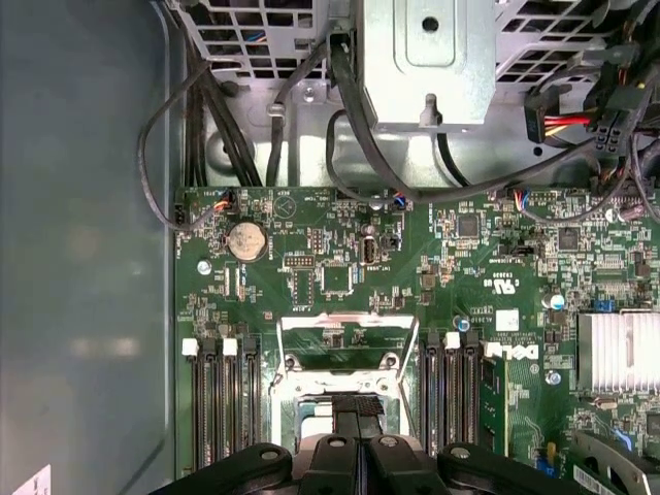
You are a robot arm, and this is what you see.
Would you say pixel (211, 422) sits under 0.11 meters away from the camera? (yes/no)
No
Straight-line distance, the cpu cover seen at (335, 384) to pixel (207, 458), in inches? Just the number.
3.2
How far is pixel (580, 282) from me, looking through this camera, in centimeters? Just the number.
23.1
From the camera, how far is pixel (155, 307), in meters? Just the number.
0.204
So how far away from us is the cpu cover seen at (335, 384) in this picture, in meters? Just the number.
0.216
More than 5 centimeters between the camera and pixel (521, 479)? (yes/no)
Yes
